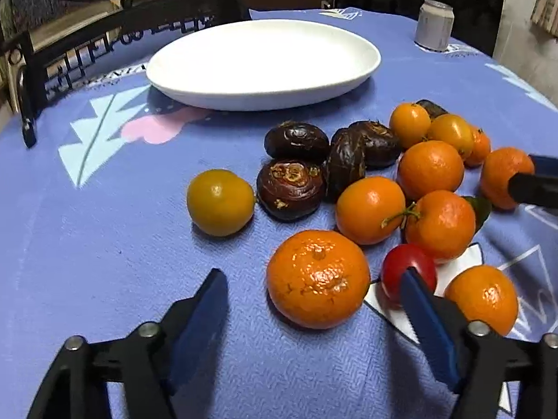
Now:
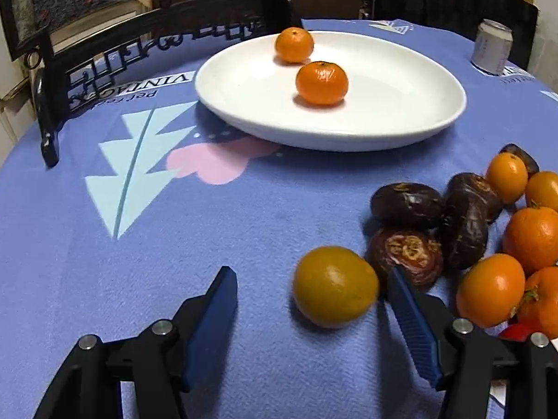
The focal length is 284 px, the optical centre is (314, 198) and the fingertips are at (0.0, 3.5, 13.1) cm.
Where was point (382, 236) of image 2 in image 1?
[269, 165]
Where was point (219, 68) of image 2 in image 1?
[169, 56]
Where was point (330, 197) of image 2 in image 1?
[242, 146]
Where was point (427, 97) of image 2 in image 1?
[341, 61]
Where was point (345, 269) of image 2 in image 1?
[223, 183]
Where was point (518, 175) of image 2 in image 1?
[418, 120]
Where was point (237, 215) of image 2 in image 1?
[169, 163]
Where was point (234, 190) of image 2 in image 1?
[170, 147]
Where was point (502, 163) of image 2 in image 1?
[403, 111]
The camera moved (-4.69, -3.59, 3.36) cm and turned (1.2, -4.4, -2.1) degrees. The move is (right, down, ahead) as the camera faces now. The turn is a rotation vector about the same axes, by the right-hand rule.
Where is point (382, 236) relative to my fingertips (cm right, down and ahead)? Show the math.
In image 1: (269, 165)
Lens distortion: small
Corrected for the turn = (269, 165) rotated by (-1.2, 4.4, 2.1) degrees = (292, 170)
Disparity in x = 292 - 382 = -90 px
Pixels from centre = 292 - 314 = -22 px
Depth = (focal length * move right - pixels from centre * move ahead) / disparity = (284 * (-4.69) - (-22) * 3.36) / (-90) = (-1331.96 - (-73.92)) / (-90) = -1258.04 / (-90) = 14.0 cm
Right of the camera = (x - centre x) * depth / focal length = (382 - 314) * 14.0 / 284 = 3.4 cm
Down from the camera = (y - centre y) * depth / focal length = (236 - 198) * 14.0 / 284 = 1.9 cm
From the fingertips = (right, down, depth) - fingertips = (3.4, 1.9, 14.0) - (0.0, 3.5, 13.1) = (3.4, -1.6, 0.9) cm
Between the fingers? maybe
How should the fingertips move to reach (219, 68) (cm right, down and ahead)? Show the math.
In image 1: (169, 56)
Lens distortion: too large to triangulate
Estimated depth ~ 25.8 cm
Right of the camera ~ -9.8 cm
Down from the camera ~ -13.3 cm
From the fingertips = (right, down, depth) - fingertips = (-9.8, -13.3, 25.8) - (0.0, 3.5, 13.1) = (-9.8, -16.8, 12.7) cm
Between the fingers? no
